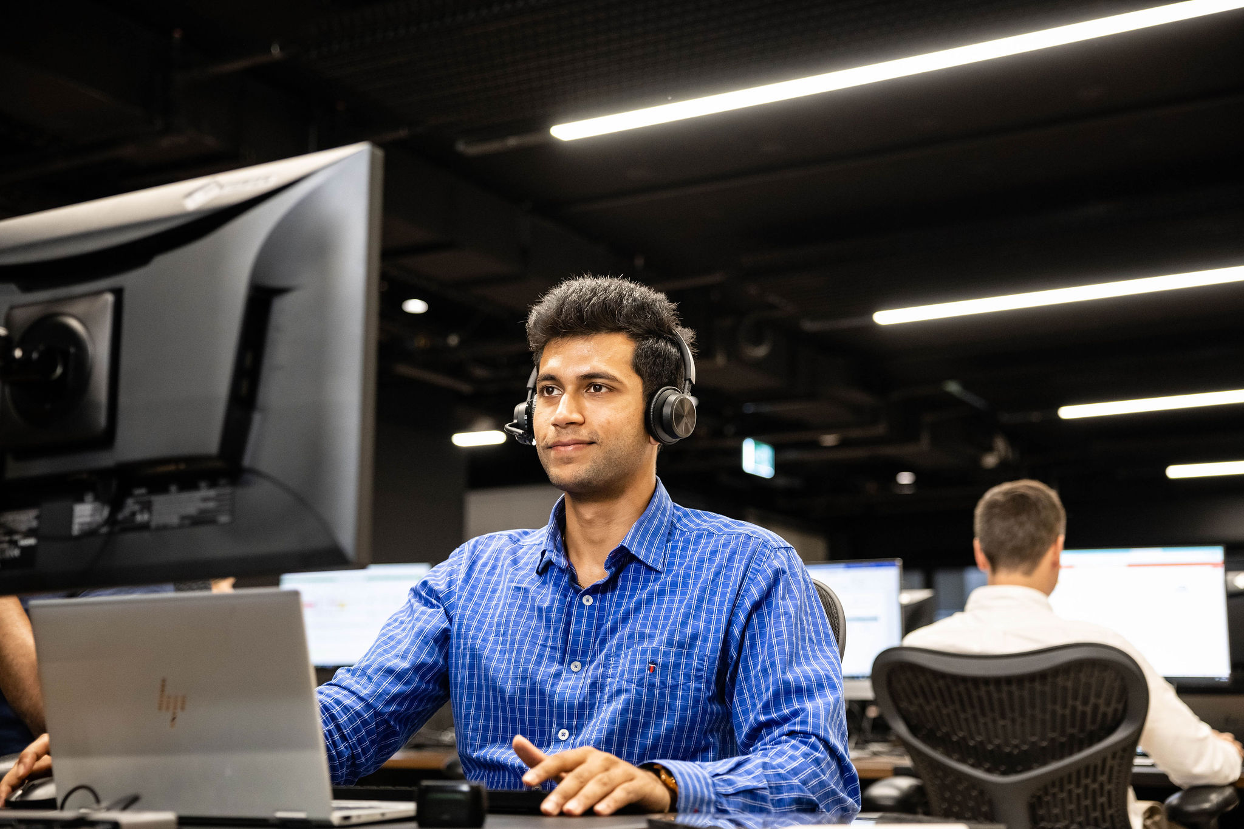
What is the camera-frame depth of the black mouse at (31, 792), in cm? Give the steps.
Edge pixels: (7, 799), (56, 799)
Physical size parallel to the image plane ≈ 4.9 cm
Size in the image = 56 - 7 = 49 px
Focal length ≈ 1140 px
Depth = focal length × physical size / size in the image = 1140 × 4.9 / 49 = 114.0 cm
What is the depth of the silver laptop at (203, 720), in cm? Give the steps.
Edge pixels: (32, 607), (376, 812)
Physical size parallel to the image plane ≈ 32.8 cm
Size in the image = √((376 - 32)² + (812 - 607)²) = 400 px
Depth = focal length × physical size / size in the image = 1140 × 32.8 / 400 = 93.5 cm
